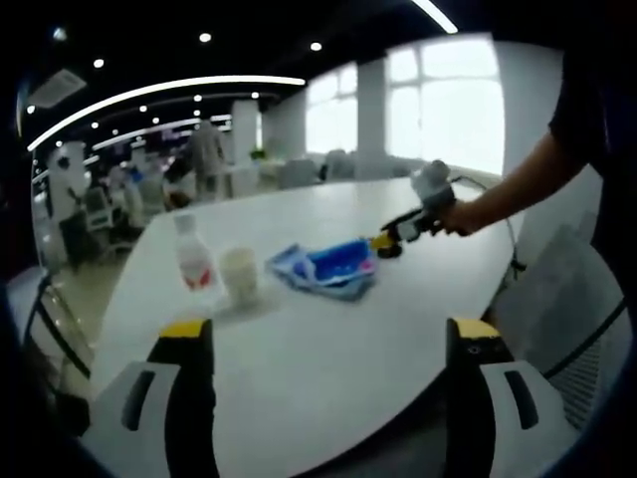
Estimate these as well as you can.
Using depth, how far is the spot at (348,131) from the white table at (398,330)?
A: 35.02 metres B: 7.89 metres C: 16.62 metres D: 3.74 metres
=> D
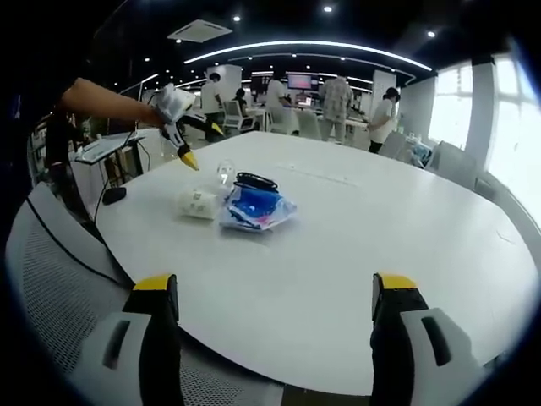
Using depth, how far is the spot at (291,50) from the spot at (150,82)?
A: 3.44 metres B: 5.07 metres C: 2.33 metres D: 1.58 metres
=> B
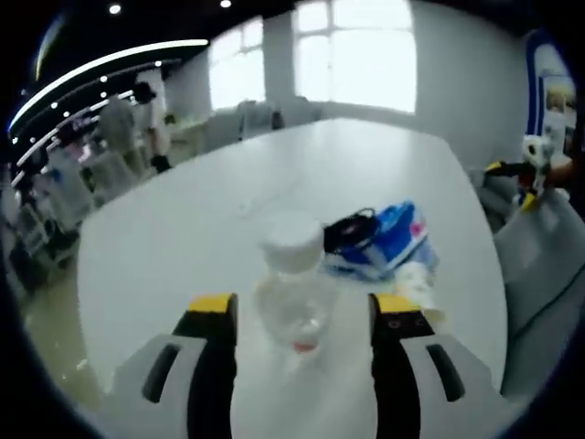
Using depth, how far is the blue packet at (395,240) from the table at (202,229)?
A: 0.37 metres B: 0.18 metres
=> A
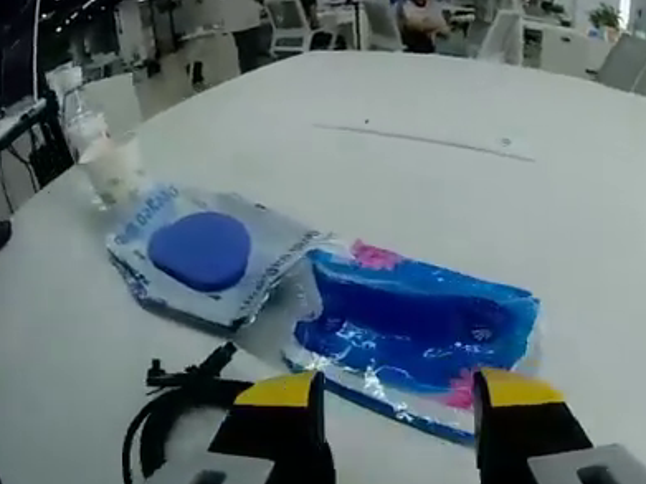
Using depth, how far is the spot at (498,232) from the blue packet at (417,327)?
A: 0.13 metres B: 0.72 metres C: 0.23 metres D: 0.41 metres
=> A
